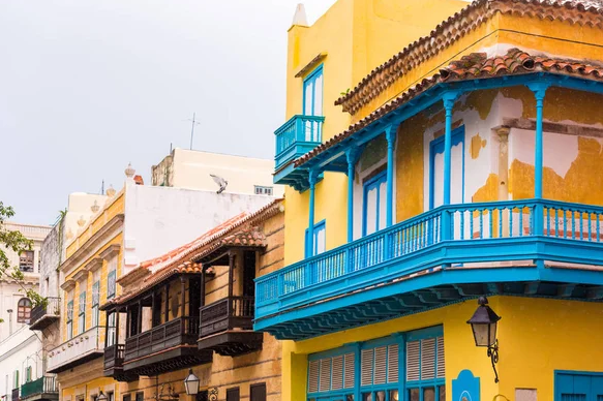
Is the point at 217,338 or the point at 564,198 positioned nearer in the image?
the point at 564,198

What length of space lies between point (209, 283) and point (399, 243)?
11.6m

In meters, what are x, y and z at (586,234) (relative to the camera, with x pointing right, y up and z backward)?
(3.33, -0.39, -13.31)

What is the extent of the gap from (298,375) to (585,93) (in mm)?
8602

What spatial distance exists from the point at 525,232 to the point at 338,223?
643 cm

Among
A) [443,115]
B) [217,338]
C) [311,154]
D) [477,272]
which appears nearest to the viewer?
[477,272]

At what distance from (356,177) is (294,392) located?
4.50m

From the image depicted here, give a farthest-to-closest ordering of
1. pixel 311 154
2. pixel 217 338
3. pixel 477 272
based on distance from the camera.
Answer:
pixel 217 338 > pixel 311 154 > pixel 477 272

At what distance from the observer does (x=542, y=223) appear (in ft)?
41.8

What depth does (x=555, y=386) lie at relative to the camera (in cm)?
1347

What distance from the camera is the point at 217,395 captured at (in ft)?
81.1

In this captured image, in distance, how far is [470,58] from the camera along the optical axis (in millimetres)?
13965

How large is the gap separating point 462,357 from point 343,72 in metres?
7.25

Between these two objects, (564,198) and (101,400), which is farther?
(101,400)

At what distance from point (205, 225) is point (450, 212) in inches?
794

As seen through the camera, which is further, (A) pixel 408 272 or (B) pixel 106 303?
(B) pixel 106 303

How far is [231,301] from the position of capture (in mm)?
22090

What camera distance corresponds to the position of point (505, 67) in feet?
43.6

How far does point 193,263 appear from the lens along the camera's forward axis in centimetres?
2487

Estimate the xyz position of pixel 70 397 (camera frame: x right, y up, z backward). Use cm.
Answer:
(-807, -690, -3995)

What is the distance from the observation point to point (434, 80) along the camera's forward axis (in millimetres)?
13785

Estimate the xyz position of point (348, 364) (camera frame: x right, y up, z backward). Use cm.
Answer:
(77, -270, -1879)

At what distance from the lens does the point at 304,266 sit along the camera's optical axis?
17842 millimetres
